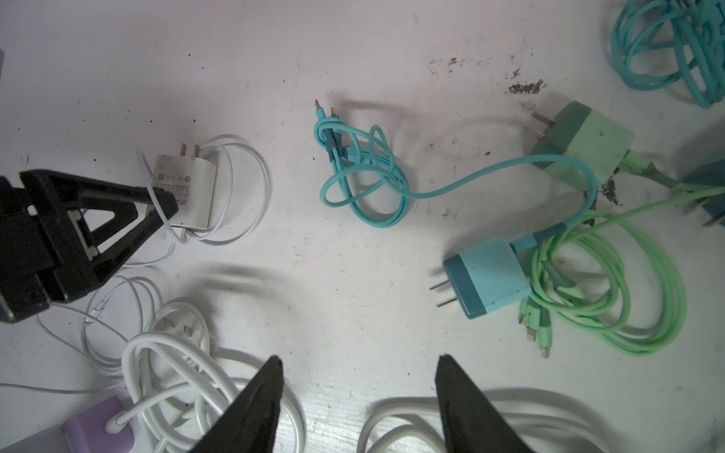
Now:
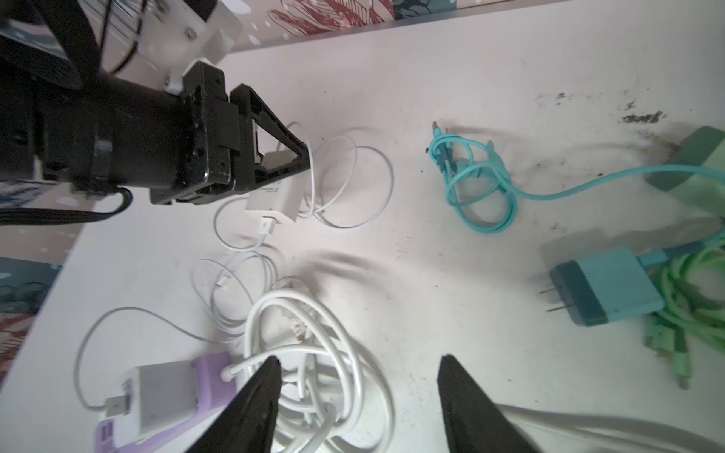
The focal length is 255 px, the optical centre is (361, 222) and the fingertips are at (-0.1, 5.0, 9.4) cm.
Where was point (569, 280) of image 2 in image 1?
[454, 275]
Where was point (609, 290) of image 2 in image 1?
[487, 283]
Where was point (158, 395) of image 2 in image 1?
out of view
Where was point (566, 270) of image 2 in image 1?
[452, 265]
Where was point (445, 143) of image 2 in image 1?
[329, 128]
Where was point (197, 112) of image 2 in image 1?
out of view
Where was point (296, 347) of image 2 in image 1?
[187, 385]
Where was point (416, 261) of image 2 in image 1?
[315, 265]
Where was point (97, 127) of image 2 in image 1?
out of view
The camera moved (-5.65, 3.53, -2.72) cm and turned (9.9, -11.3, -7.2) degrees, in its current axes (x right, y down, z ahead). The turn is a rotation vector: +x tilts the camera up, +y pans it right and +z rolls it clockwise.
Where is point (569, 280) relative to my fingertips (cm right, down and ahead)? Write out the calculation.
Match in image 1: (454, 275)
Lens distortion: small
With the camera's turn undone = (454, 275) rotated by (-9.9, 11.3, 7.2) degrees = (512, 348)
Shift in y = 348 - 280 = 68 px
Pixels from centre = 348 - 222 = 126 px
Depth = (focal length × move down - pixels from centre × move ahead) / shift = (255 × 3.53 - 126 × (-2.72)) / 68 = (900.15 - (-342.72)) / 68 = 1242.87 / 68 = 18.3 cm
Right of the camera ≈ 15.0 cm
Down from the camera ≈ 3.9 cm
From the fingertips = (right, down, depth) - fingertips = (15.0, 3.9, 18.3) - (-0.1, 5.0, 9.4) = (15.1, -1.1, 8.9) cm
If I closed now, would that point be between the fingertips? no
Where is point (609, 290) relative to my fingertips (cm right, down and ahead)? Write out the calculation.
Match in image 1: (487, 283)
Lens distortion: small
With the camera's turn undone = (487, 283) rotated by (-9.9, 11.3, 7.2) degrees = (556, 367)
Shift in y = 367 - 290 = 77 px
Pixels from centre = 367 - 222 = 145 px
Depth = (focal length × move down - pixels from centre × move ahead) / shift = (255 × 3.53 - 145 × (-2.72)) / 77 = (900.15 - (-394.4)) / 77 = 1294.55 / 77 = 16.8 cm
Right of the camera ≈ 16.4 cm
Down from the camera ≈ 4.2 cm
From the fingertips = (right, down, depth) - fingertips = (16.4, 4.2, 16.8) - (-0.1, 5.0, 9.4) = (16.5, -0.8, 7.4) cm
If I closed now, would that point be between the fingertips? no
